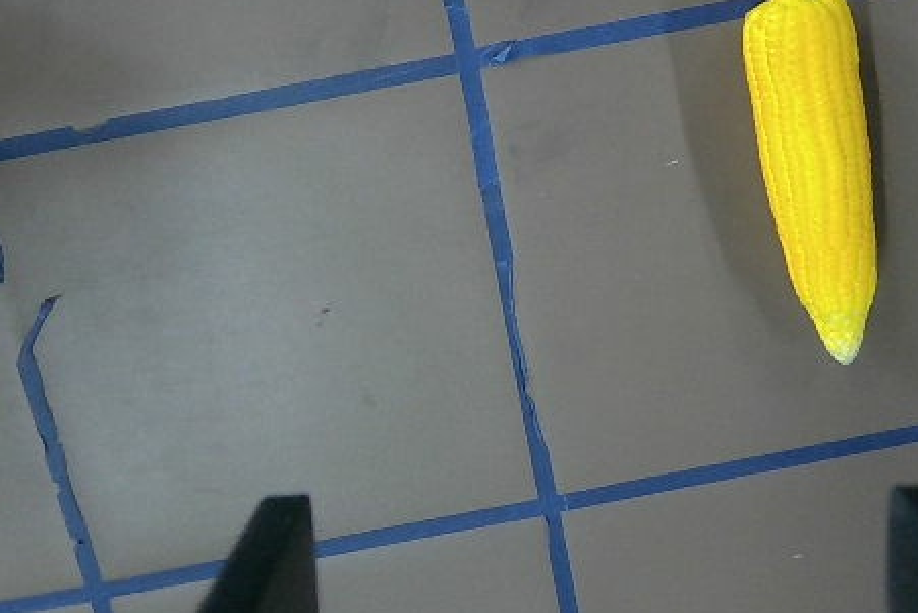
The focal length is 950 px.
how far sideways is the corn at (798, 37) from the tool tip Roughly 10.7 centimeters to the right for the corn at (798, 37).
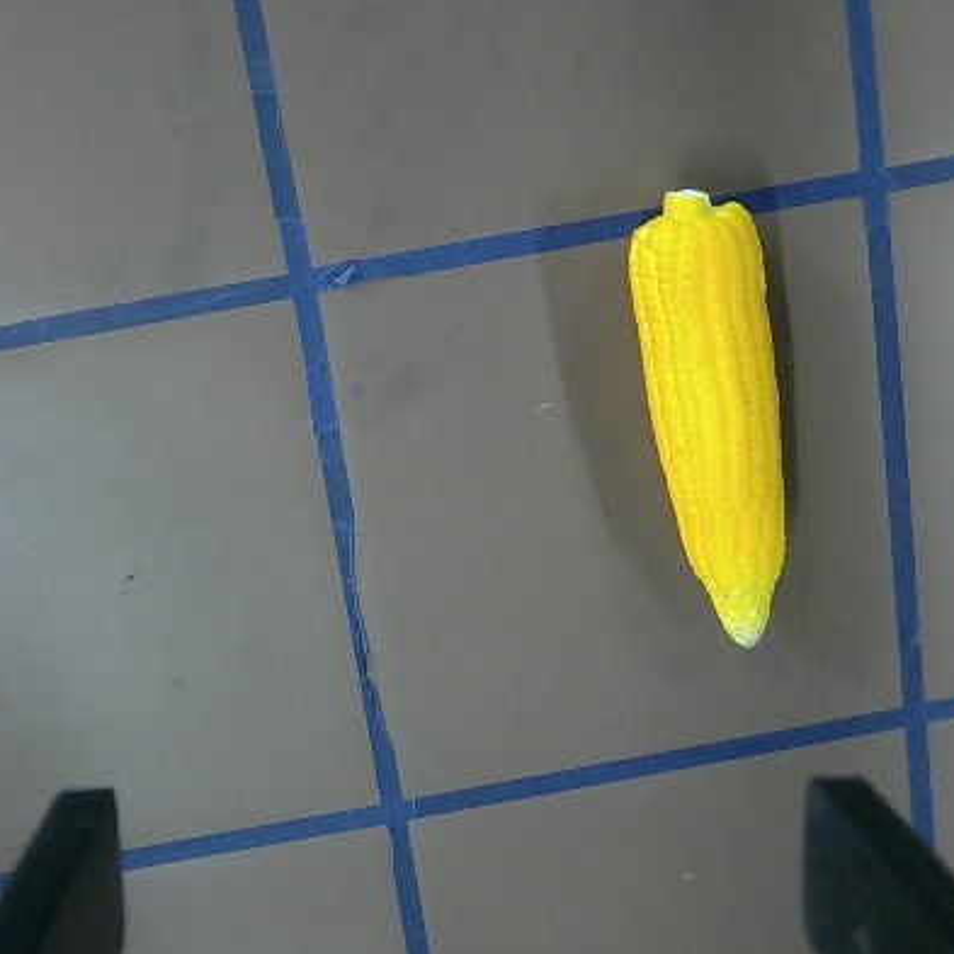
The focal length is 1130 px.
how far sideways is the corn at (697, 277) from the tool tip Roughly 10.8 centimeters to the right for the corn at (697, 277).
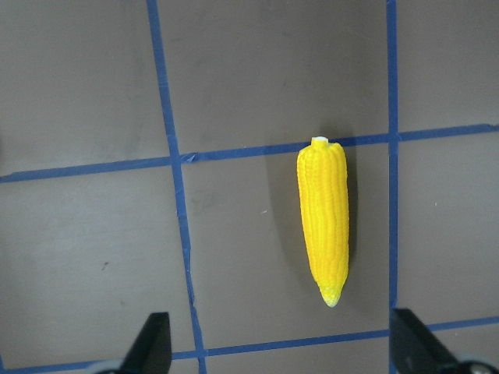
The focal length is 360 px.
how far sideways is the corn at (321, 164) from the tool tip Roughly 5.5 centimeters to the right for the corn at (321, 164).
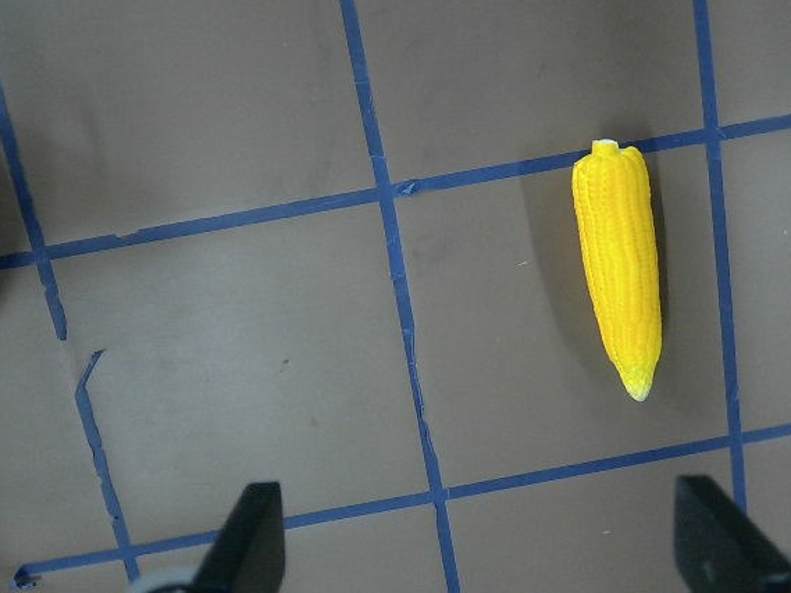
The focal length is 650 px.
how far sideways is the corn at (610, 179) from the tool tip Roughly 10.6 centimeters to the right for the corn at (610, 179).
